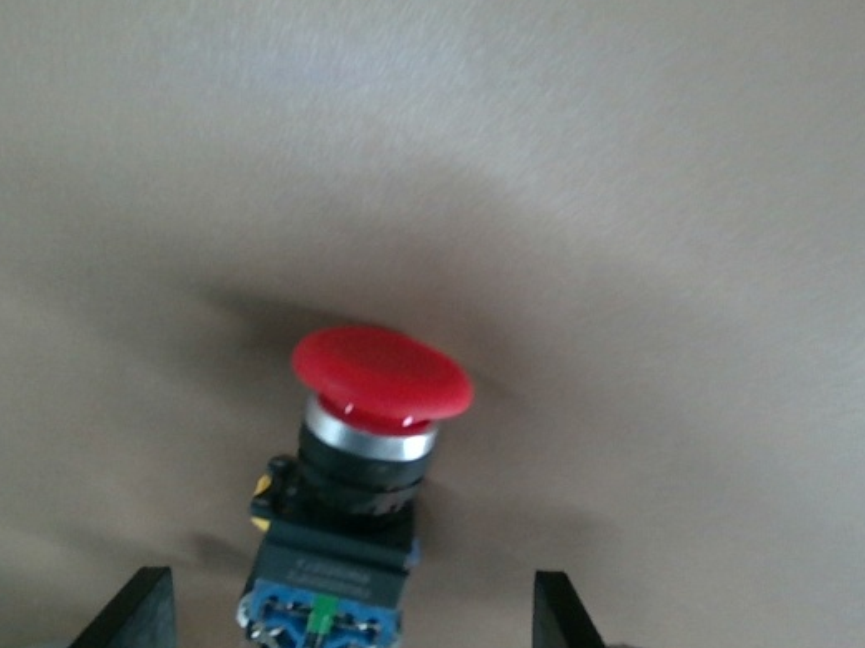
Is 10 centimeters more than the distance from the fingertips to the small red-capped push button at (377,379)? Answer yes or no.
yes
